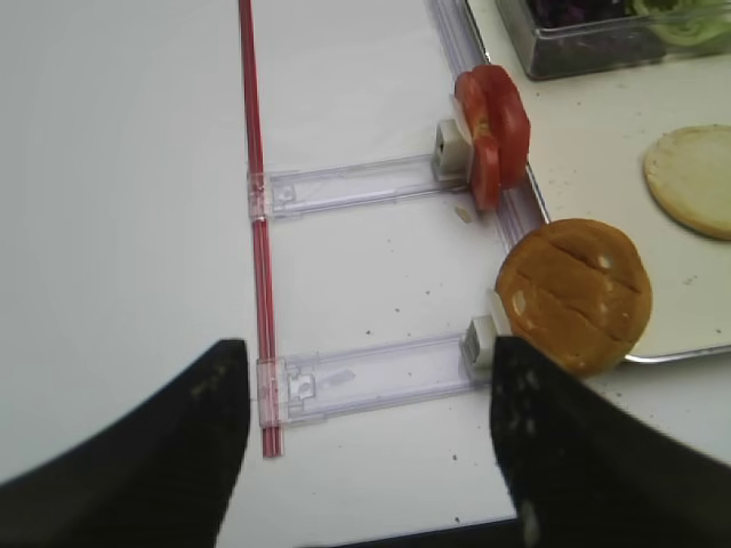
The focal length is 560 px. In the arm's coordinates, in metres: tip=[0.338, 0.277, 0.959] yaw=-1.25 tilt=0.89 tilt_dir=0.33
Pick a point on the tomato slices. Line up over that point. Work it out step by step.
Tomato slices: at (493, 134)
Spot straight below the gripper: (371, 490)
Gap right in the image: about 0.078 m
Gap up in the image: about 0.192 m
Image right, in the arm's axes = (cos(yaw), sin(yaw)) = (cos(-1.25), sin(-1.25)) = (0.315, -0.949)
Image up, in the arm's axes = (-sin(yaw), cos(yaw)) = (0.949, 0.315)
Move = gap right * image right + gap up * image up = 0.078 * (0.315, -0.949) + 0.192 * (0.949, 0.315) = (0.207, -0.014) m
Target = tip + move = (0.338, 0.277) + (0.207, -0.014) = (0.545, 0.263) m
Length of the move = sqrt(0.207^2 + (-0.014)^2) = 0.207 m
Lined up already (within 0.02 m)? 0.207 >= 0.02, so no
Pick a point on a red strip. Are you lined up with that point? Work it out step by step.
Red strip: at (254, 183)
Spot straight below the gripper: (371, 490)
Gap right in the image: about -0.081 m
Gap up in the image: about 0.204 m
Image right, in the arm's axes = (cos(yaw), sin(yaw)) = (cos(-1.25), sin(-1.25)) = (0.315, -0.949)
Image up, in the arm's axes = (-sin(yaw), cos(yaw)) = (0.949, 0.315)
Move = gap right * image right + gap up * image up = -0.081 * (0.315, -0.949) + 0.204 * (0.949, 0.315) = (0.168, 0.141) m
Target = tip + move = (0.338, 0.277) + (0.168, 0.141) = (0.506, 0.418) m
Length of the move = sqrt(0.168^2 + 0.141^2) = 0.219 m
Lined up (within 0.02 m)? 0.219 >= 0.02, so no
